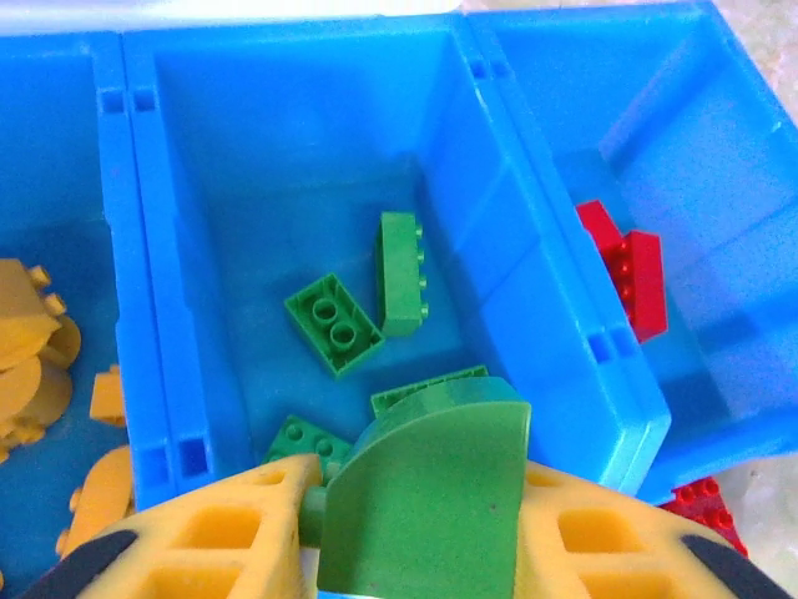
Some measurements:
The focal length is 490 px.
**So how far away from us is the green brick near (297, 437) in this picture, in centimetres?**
I'd estimate 23.4 cm.

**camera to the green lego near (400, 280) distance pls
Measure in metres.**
Estimated at 0.262 m.

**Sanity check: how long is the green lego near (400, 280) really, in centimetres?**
It's about 6.9 cm long.

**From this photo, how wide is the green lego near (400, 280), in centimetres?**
Somewhere near 2.3 cm.

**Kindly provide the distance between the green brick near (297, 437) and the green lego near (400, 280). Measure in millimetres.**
Roughly 95 mm in a straight line.

